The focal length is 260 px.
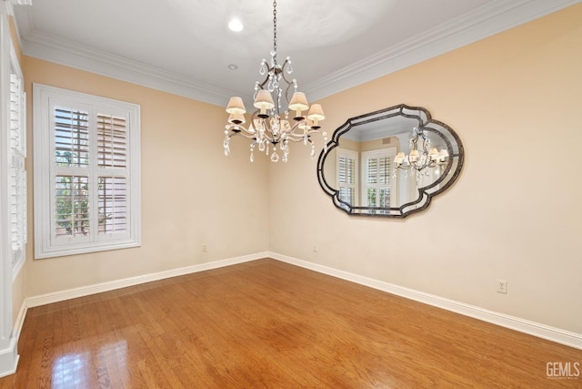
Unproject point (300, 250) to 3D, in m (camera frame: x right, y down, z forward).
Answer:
(0.17, 1.00, 4.71)

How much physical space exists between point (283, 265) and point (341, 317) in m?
2.08

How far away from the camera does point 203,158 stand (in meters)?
4.43

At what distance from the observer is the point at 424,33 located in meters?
2.95

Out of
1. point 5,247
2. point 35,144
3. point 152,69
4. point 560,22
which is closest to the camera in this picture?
point 5,247

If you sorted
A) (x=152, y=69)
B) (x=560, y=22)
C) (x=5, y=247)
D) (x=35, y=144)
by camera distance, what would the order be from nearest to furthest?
(x=5, y=247), (x=560, y=22), (x=35, y=144), (x=152, y=69)

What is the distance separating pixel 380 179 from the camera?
11.8 ft

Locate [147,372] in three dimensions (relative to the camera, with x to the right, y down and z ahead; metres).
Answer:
(-1.05, 1.30, 1.92)

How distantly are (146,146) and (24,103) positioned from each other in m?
1.31

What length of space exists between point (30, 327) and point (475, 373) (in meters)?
3.93

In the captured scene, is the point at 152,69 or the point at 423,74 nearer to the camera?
the point at 423,74

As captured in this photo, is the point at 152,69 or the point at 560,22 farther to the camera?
the point at 152,69

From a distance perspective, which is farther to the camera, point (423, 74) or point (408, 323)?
point (423, 74)

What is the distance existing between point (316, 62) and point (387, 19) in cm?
109

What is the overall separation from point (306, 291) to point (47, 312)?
2945mm

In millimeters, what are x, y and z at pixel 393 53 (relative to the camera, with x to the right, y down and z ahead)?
(1291, -1779, 3297)

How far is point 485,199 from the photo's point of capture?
2.70 meters

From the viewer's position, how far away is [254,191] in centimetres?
514

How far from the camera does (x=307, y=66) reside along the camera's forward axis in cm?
370

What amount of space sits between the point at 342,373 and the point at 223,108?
4284 mm

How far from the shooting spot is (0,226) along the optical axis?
189 cm

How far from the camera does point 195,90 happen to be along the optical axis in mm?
4289

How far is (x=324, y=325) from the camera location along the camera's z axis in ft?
8.52
